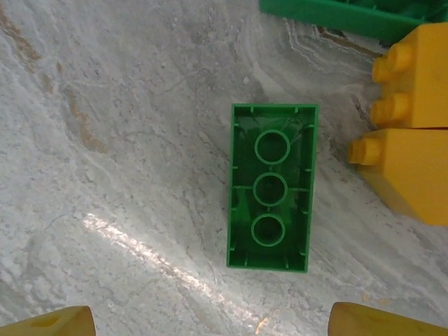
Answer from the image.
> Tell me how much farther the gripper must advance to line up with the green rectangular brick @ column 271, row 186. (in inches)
About 1.9 inches, forward only.
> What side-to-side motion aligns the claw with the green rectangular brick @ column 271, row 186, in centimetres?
Around 2.4 centimetres right.
